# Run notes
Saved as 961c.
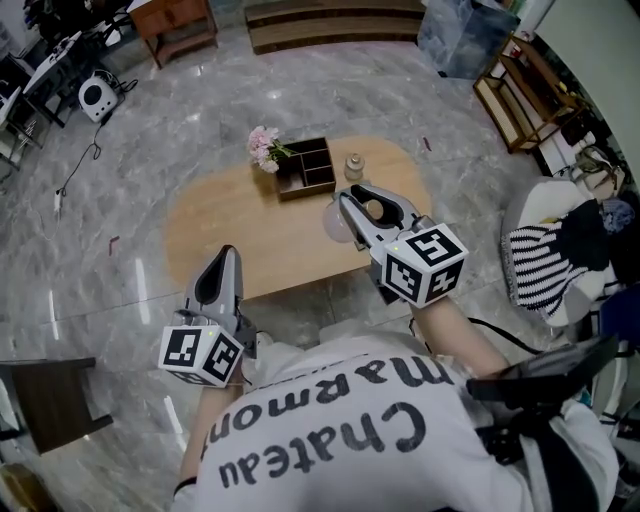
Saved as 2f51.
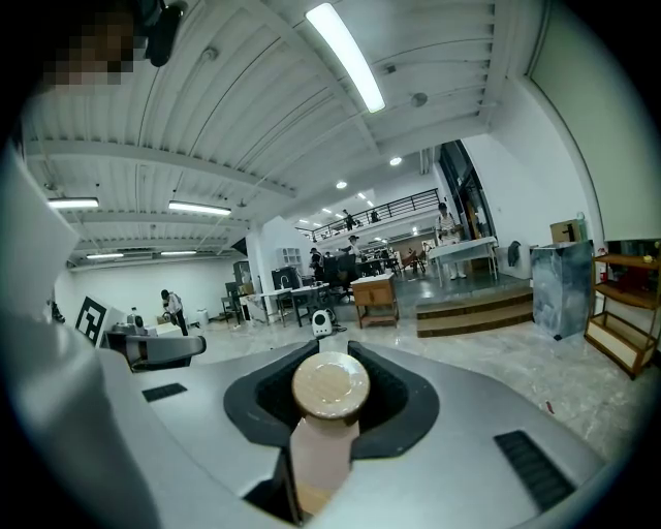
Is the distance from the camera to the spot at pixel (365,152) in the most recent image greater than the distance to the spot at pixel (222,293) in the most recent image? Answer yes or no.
No
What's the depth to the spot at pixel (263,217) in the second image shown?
About 3.80 m
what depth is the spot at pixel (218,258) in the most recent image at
About 5.48 m
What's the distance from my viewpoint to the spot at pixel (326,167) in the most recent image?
About 2.65 m
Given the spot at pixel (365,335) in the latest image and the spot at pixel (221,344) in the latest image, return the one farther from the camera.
The spot at pixel (221,344) in the latest image
